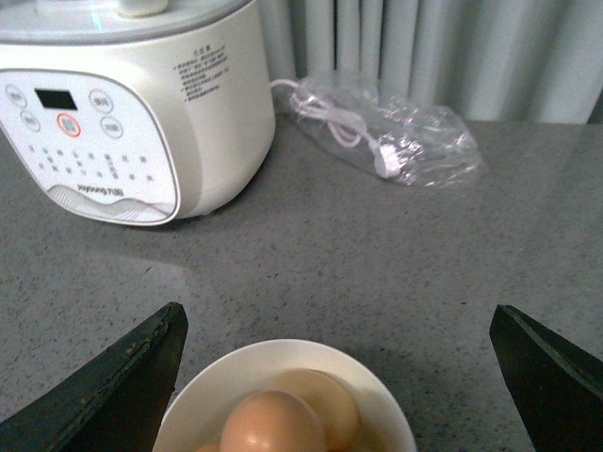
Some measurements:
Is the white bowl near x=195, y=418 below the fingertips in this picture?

Yes.

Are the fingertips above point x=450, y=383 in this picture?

Yes.

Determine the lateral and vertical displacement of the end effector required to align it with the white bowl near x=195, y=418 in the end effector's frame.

You'd move 6.1 centimeters to the left and 10.3 centimeters down.

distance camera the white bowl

It's roughly 18.4 centimeters from the lens.

